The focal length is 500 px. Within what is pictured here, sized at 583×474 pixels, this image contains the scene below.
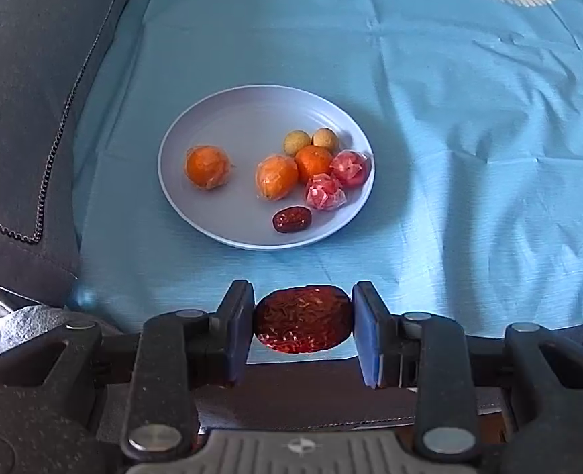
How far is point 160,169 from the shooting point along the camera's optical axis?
42.7 centimetres

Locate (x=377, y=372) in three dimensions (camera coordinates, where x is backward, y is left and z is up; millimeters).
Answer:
(-108, -19, -31)

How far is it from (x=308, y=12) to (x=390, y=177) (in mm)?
286

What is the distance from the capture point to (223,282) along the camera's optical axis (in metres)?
0.41

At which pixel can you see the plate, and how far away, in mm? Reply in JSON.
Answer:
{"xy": [211, 223], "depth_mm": 421}

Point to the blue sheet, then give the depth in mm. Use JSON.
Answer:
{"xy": [522, 127], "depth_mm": 516}

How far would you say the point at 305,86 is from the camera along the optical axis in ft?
1.76

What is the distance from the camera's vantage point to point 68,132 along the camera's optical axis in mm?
447

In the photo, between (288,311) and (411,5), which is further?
(411,5)

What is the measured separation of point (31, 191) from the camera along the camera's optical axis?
1.191 ft

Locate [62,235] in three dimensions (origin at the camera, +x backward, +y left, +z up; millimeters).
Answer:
(-373, 184, -3)

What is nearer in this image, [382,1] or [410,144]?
[410,144]

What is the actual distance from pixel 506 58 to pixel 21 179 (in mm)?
581

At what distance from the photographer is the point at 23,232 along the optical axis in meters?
0.33

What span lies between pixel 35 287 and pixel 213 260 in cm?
14.7

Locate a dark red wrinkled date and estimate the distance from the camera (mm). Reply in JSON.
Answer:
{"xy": [300, 319], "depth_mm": 138}

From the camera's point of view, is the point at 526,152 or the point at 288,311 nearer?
the point at 288,311

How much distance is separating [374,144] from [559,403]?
0.45 m

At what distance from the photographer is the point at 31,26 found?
1.263 feet

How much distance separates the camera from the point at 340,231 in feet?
1.43
